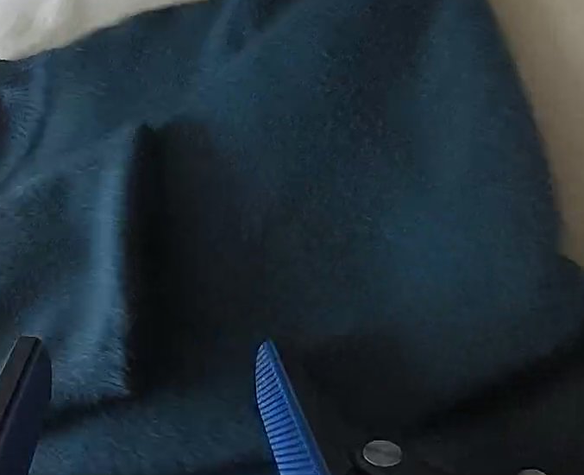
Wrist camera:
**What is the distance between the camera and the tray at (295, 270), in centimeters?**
I don't see any tray in this image.

**depth from camera for the spot at pixel (218, 307)
[centimeters]**
14.8 cm or so.

**please estimate depth for the spot at pixel (267, 160)
[centimeters]**
Looks like 16.1 cm.

**Point to the sweater.**
(340, 142)

